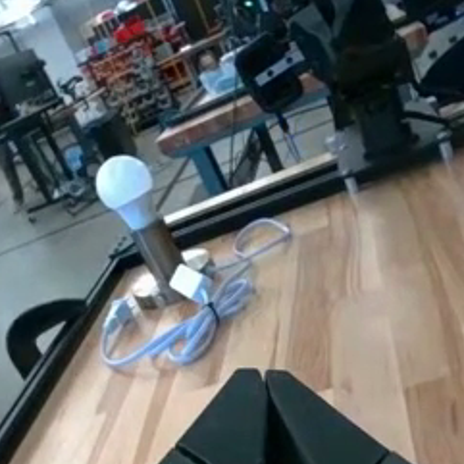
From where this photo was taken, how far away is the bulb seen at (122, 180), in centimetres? 64.8 centimetres
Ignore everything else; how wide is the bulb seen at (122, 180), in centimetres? 5.5 centimetres
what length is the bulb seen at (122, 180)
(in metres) 0.077 metres
